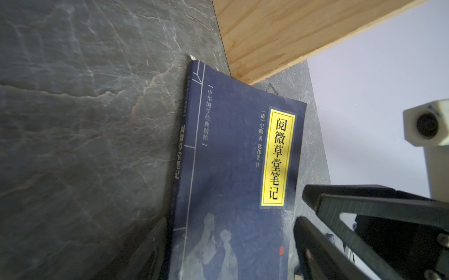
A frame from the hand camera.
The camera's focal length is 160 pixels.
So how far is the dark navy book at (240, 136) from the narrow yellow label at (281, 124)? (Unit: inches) roughly 2.2 inches
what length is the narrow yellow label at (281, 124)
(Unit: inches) roughly 3.7 inches
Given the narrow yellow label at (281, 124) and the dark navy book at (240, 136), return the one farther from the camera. the narrow yellow label
